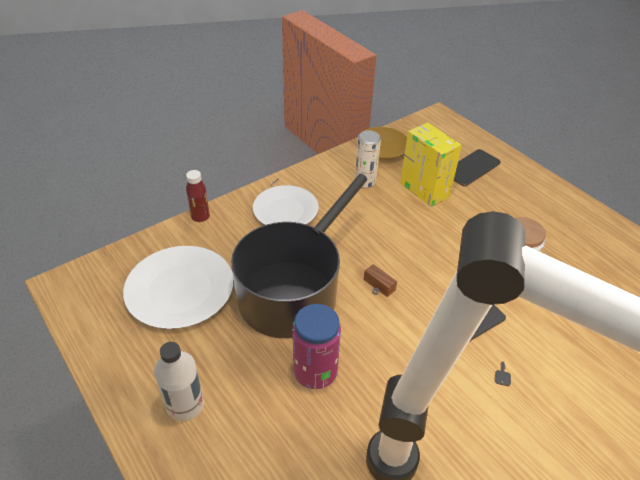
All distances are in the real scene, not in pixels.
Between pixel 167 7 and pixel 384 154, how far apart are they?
3.098 metres

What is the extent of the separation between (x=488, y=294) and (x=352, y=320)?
1.886ft

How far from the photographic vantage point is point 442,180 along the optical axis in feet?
4.270

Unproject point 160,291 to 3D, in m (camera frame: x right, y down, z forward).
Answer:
(-0.317, 0.102, 1.141)

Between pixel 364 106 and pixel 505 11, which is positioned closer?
pixel 364 106

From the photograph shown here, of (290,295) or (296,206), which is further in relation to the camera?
(296,206)

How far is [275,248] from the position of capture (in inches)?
46.13

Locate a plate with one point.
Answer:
(285, 205)

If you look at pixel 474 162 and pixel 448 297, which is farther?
pixel 474 162

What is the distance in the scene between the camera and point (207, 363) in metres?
1.031

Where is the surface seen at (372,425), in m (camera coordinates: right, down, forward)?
(0.087, 0.308, 0.954)

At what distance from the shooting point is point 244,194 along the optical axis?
136.0cm

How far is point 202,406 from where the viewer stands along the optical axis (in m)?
0.967

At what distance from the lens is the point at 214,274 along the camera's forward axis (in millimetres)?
1169

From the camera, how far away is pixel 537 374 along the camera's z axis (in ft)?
3.380

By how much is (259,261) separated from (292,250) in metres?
0.071

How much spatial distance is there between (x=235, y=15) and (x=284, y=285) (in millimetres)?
3431

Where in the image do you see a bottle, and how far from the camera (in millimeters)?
(197, 197), 1239 millimeters

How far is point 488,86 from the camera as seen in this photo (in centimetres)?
355.1
